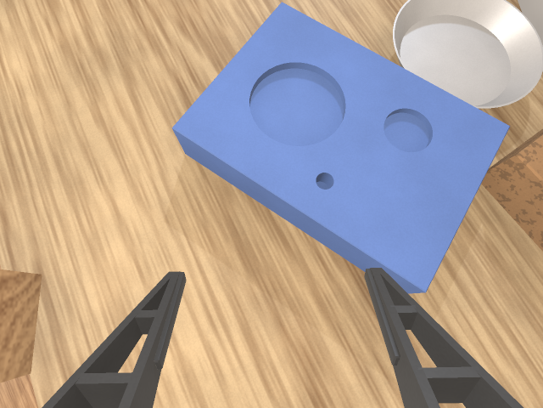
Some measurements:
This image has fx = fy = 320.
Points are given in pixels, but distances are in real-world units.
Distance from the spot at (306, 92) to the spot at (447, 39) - 112 mm
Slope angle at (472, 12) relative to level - 56 degrees
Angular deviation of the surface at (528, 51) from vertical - 33 degrees
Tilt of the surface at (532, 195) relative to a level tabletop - 90 degrees
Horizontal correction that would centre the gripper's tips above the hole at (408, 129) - 97 mm
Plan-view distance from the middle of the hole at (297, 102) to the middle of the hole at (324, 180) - 43 mm
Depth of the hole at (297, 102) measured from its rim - 5 mm
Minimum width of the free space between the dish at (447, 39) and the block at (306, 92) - 5 mm
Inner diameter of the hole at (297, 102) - 48 mm
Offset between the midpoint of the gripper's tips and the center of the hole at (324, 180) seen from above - 50 mm
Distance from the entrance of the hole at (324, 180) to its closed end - 12 mm
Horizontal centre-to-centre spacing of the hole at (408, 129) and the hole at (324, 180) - 50 mm
